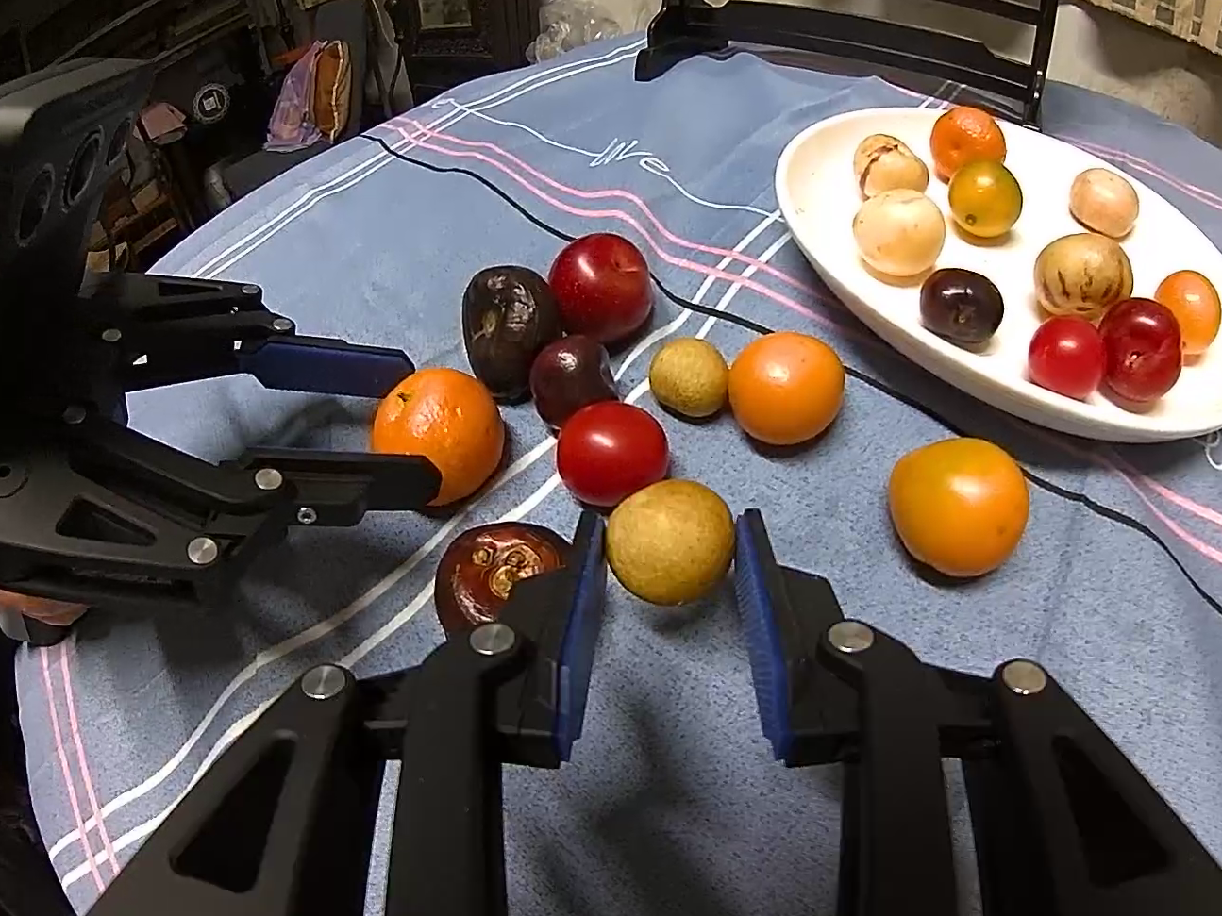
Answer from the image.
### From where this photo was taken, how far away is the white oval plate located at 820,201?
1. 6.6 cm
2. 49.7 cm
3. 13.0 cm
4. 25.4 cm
4

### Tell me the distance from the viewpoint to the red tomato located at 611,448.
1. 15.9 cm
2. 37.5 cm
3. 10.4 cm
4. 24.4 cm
1

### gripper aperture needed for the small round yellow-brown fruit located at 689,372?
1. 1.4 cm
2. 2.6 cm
2

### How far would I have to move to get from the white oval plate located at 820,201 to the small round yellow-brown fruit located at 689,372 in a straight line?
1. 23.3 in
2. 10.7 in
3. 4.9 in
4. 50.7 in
3

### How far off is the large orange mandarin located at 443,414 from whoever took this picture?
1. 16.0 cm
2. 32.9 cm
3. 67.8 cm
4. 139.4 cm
1

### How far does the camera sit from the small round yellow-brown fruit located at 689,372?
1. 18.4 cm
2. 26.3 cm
1

